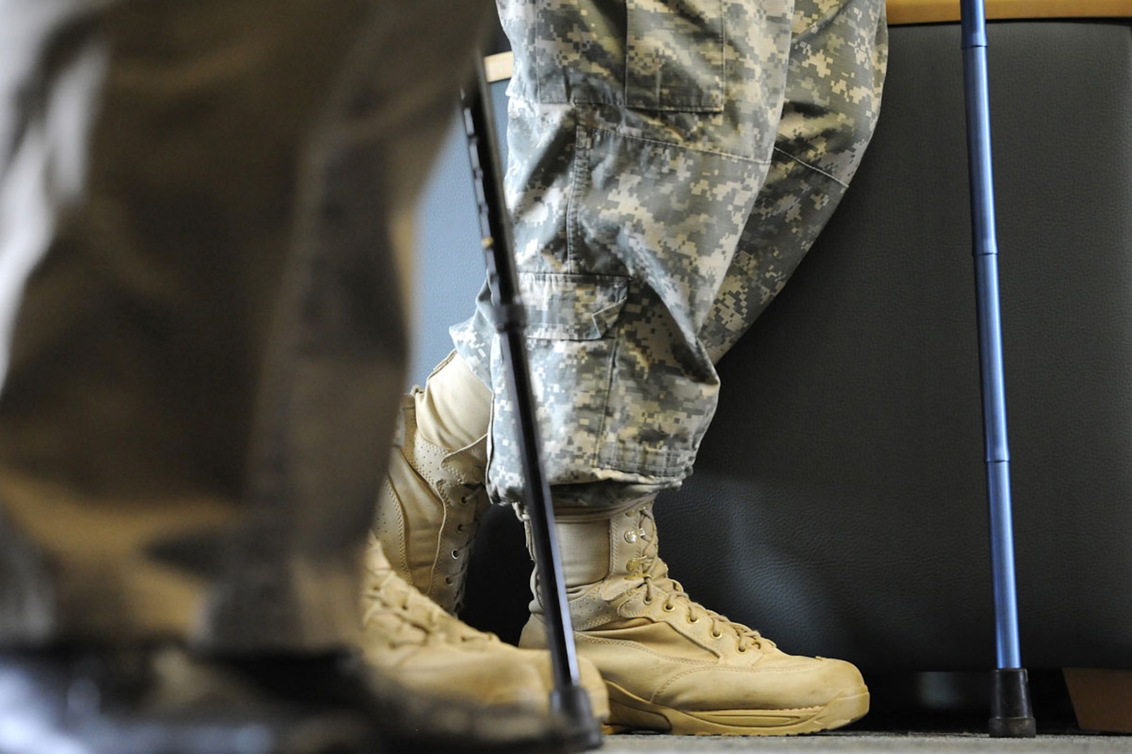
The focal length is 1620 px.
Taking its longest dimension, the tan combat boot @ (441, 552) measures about 1 foot.
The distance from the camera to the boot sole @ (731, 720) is 5 feet.
